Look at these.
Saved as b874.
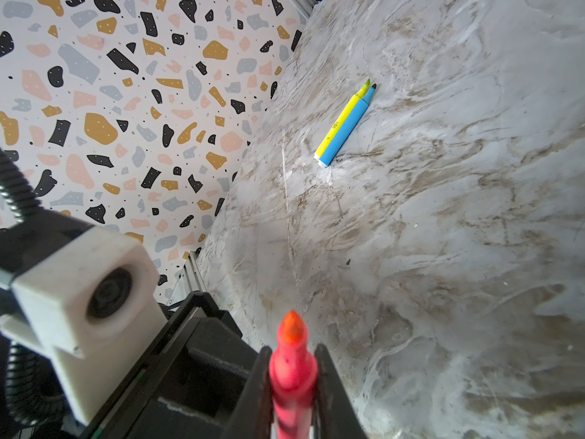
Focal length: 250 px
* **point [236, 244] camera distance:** 50.1 cm
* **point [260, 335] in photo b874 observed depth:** 33.9 cm
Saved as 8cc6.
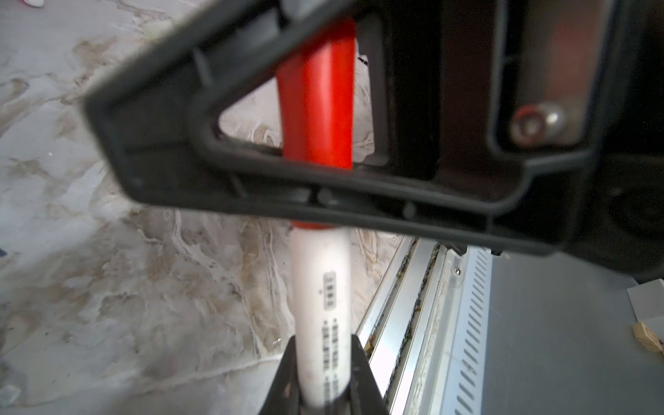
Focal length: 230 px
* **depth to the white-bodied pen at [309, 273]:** 6.1 cm
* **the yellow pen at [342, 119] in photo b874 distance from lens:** 34.3 cm
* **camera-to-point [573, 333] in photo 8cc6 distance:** 33.5 cm
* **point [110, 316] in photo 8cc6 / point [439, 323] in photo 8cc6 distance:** 27.5 cm
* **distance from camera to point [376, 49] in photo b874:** 36.6 cm
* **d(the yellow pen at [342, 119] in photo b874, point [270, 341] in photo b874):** 29.7 cm
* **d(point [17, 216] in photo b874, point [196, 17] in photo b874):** 66.6 cm
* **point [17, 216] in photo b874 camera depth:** 10.5 cm
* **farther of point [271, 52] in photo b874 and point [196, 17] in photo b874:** Point [271, 52] in photo b874
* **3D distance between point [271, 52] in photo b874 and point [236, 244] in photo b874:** 51.7 cm
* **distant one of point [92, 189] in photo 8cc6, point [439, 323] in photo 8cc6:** Point [439, 323] in photo 8cc6
